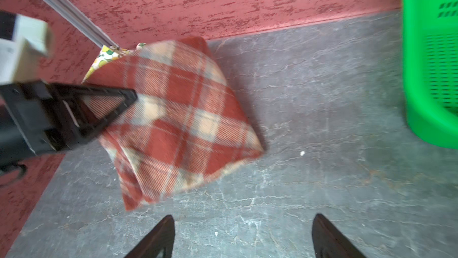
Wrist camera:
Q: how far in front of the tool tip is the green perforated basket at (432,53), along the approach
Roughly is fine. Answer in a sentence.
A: Depth-wise, along the approach, the green perforated basket at (432,53) lies in front of the fingers by 22 cm.
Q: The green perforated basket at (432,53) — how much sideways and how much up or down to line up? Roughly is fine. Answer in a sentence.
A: The horizontal and vertical correction to target the green perforated basket at (432,53) is 30 cm to the right and 6 cm up.
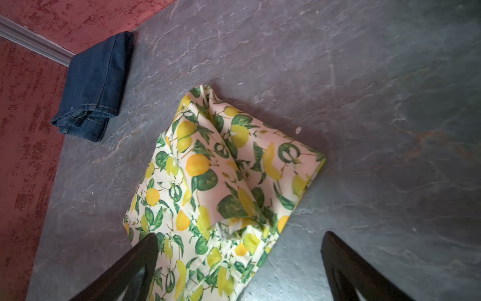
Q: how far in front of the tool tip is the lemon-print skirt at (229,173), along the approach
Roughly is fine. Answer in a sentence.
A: Depth-wise, along the approach, the lemon-print skirt at (229,173) lies in front of the fingers by 6 cm.
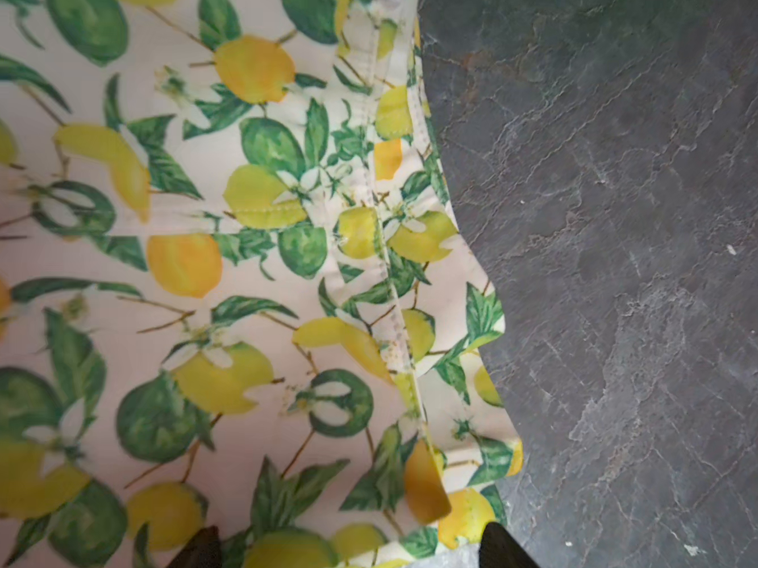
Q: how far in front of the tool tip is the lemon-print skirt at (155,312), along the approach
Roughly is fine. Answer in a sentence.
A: Depth-wise, along the approach, the lemon-print skirt at (155,312) lies in front of the fingers by 4 cm.
